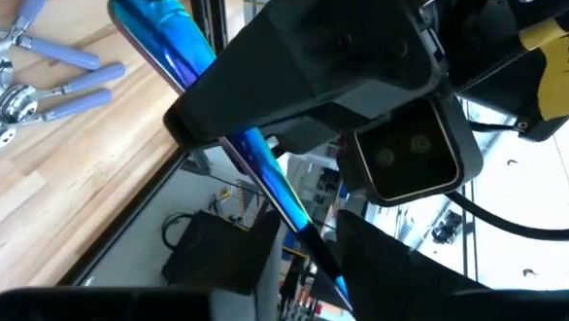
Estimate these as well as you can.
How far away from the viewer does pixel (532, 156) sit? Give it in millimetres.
~3522 mm
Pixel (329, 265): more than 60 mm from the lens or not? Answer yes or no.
yes
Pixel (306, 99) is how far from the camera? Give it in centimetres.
~9.4 cm
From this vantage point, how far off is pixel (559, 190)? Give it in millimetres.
~3278 mm
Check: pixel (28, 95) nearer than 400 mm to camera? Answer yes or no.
yes
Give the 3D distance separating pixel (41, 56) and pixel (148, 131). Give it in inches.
~7.7 in
